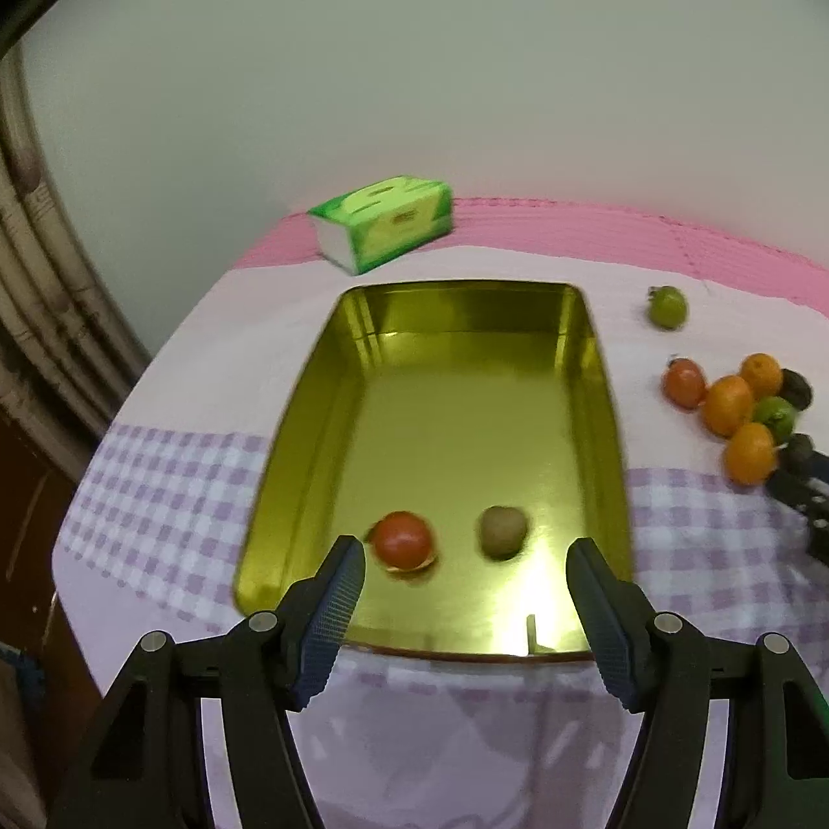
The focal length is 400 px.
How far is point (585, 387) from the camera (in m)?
0.244
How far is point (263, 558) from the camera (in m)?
0.171
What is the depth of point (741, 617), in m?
0.161
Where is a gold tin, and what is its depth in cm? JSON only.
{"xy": [582, 362], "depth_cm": 25.2}
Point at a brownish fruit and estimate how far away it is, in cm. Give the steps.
Location: (501, 531)
Opposite edges: (477, 533), (528, 533)
Size in the image = 528 - 477 = 51 px
Actual size ≈ 2.5 cm
Depth = focal length × actual size / size in the image = 400 × 2.5 / 51 = 19.6 cm
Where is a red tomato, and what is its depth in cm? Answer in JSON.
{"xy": [401, 540], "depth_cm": 18.1}
